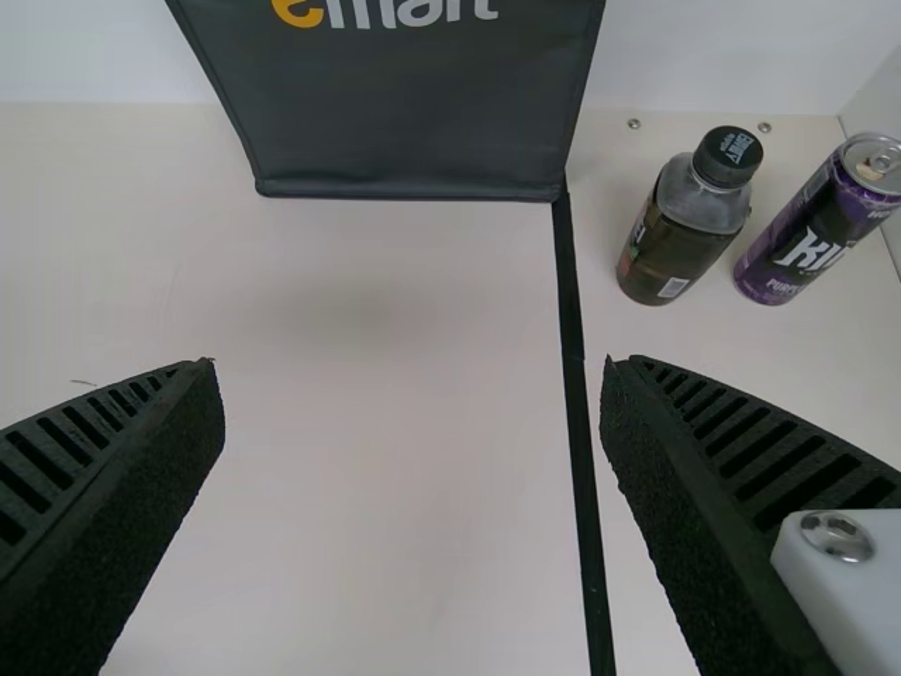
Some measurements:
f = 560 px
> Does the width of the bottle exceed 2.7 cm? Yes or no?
yes
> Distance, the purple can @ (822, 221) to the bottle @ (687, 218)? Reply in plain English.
A string stretched from the purple can to the bottle would measure 10.3 cm.
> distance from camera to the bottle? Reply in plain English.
The bottle appears at a camera distance of 38.7 cm.
